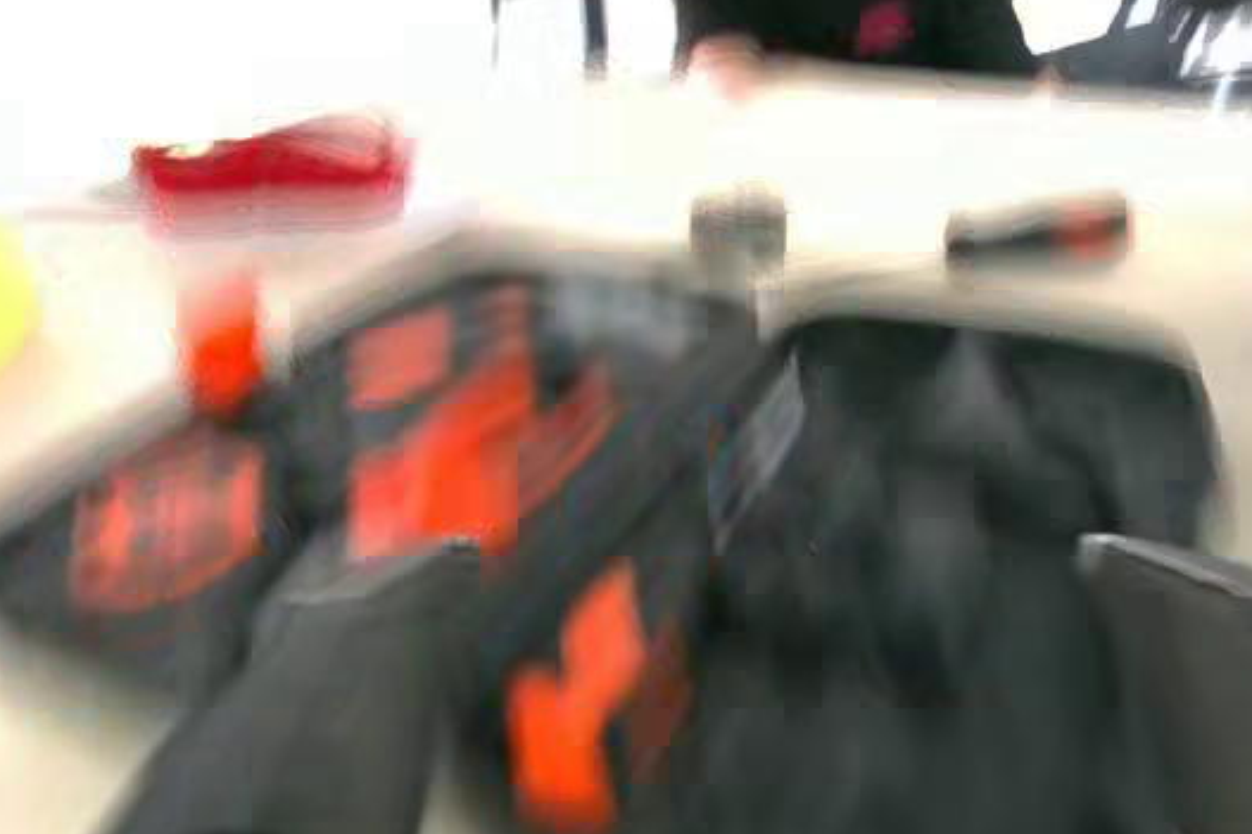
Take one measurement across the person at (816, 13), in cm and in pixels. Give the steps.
Real size ≈ 33.2 cm
Opposite edges: (675, 13), (1015, 13)
Apparent size = 1015 - 675 = 340 px
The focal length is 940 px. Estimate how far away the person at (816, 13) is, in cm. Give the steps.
Distance = focal length × real size / apparent size = 940 × 33.2 / 340 = 91.8 cm
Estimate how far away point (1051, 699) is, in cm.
20.2
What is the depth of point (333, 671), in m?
0.073
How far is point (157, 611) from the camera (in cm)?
22.1
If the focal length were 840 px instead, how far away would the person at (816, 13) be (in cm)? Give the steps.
Distance = focal length × real size / apparent size = 840 × 33.2 / 340 = 82.0 cm
